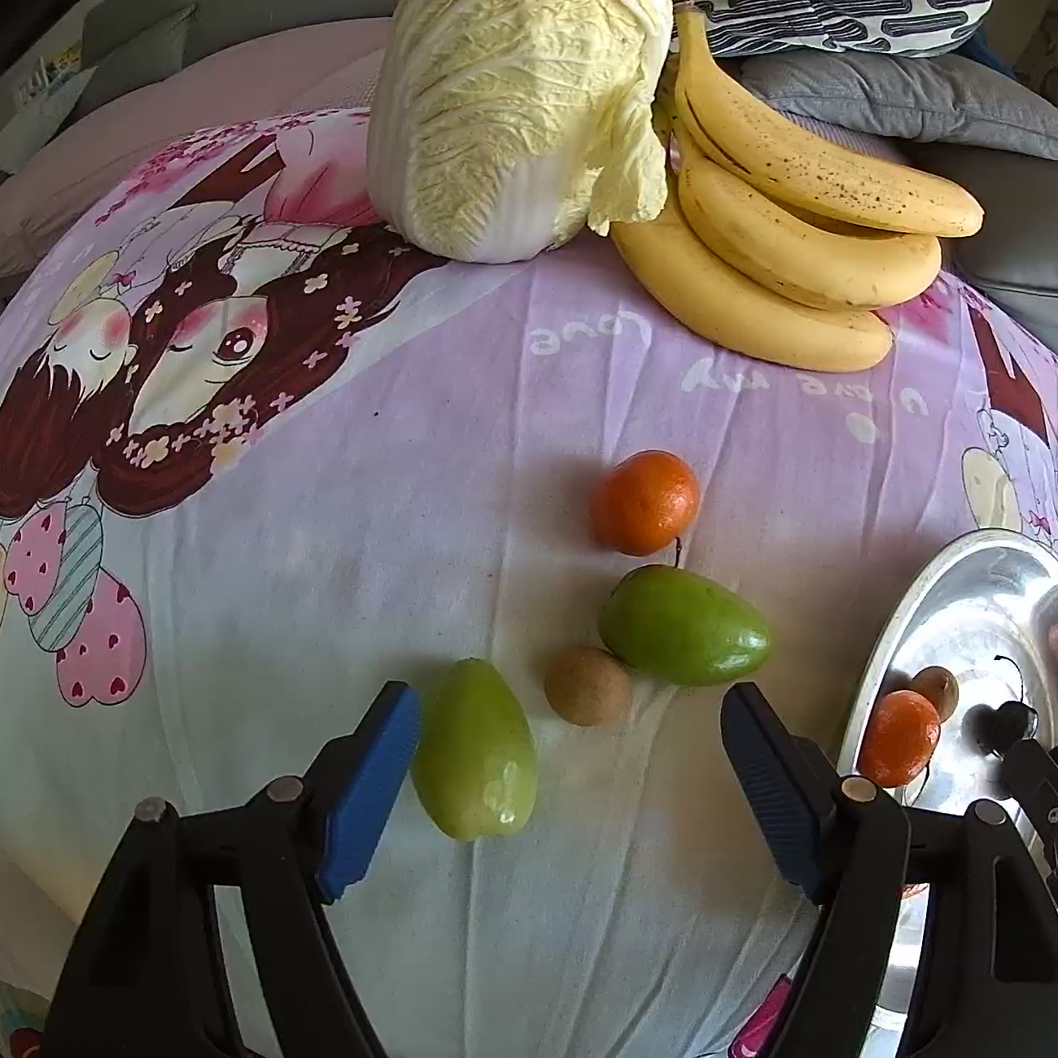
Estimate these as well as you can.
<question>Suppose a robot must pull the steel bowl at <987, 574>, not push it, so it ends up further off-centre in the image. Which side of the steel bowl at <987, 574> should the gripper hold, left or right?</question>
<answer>right</answer>
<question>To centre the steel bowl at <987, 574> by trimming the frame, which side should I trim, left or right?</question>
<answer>left</answer>
